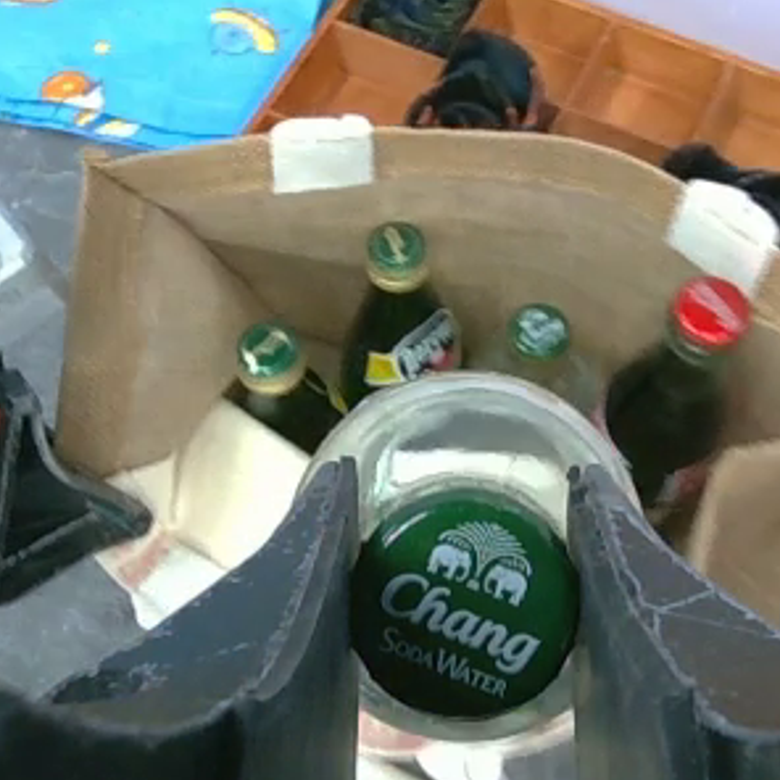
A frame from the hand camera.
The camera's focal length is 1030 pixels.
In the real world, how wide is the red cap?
Approximately 27 mm.
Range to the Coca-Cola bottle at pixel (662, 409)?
The depth is 417 mm.
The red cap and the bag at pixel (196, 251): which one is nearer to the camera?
The red cap is nearer the lens.
